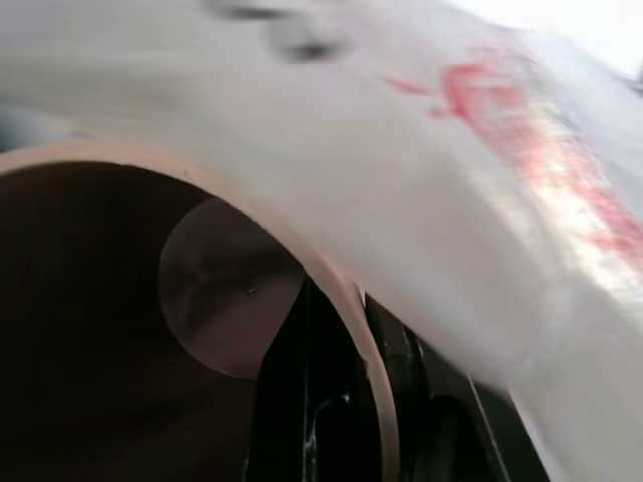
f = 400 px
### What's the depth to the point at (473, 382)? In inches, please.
2.4in

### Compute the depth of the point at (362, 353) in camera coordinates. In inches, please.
2.4in

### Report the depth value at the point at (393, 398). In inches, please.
2.4in

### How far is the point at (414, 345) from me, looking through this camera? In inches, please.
2.6in

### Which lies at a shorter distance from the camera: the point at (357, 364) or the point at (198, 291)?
the point at (357, 364)

